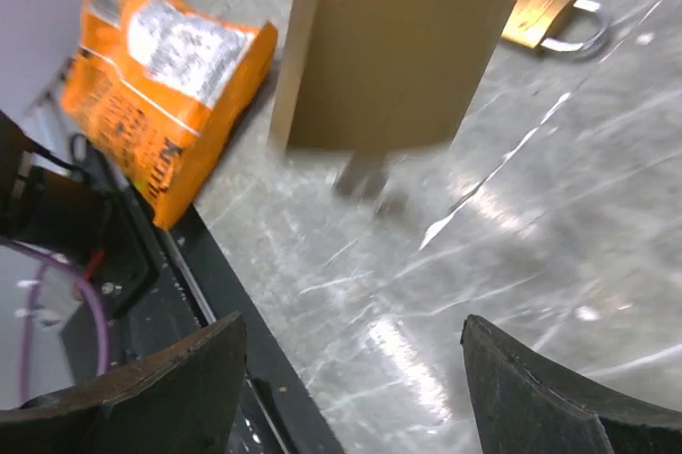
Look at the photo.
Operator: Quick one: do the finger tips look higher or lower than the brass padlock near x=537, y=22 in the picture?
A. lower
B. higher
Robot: A. lower
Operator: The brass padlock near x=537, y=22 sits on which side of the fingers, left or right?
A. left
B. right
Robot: B. right
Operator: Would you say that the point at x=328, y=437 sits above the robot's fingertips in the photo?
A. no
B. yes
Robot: A. no
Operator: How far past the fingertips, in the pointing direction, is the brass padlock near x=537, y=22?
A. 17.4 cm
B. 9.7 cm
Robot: A. 17.4 cm
